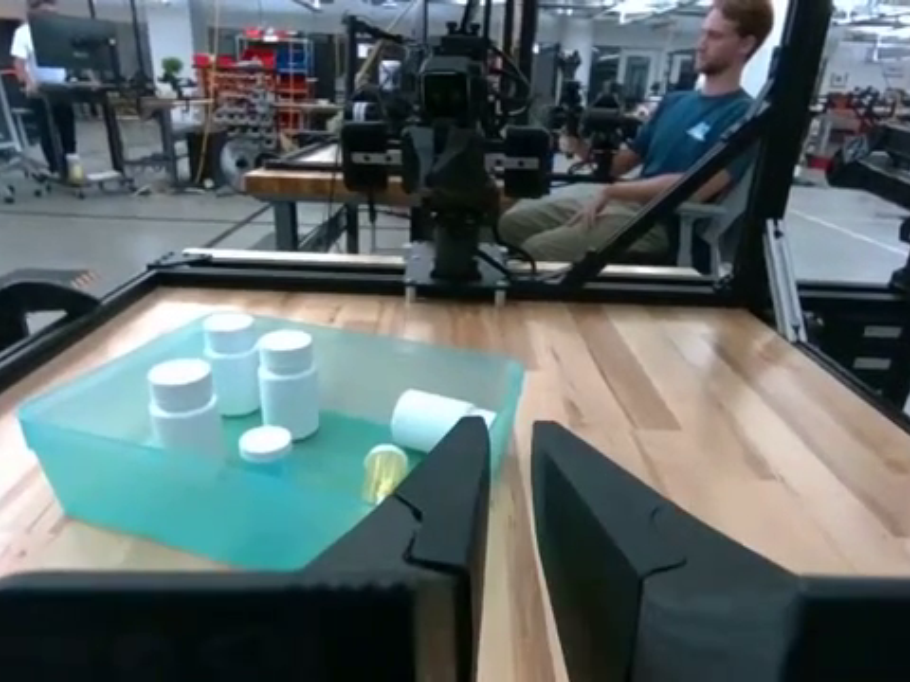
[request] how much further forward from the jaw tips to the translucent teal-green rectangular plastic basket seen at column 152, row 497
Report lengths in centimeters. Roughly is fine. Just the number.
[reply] 19
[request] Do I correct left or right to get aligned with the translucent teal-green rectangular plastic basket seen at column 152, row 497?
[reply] left
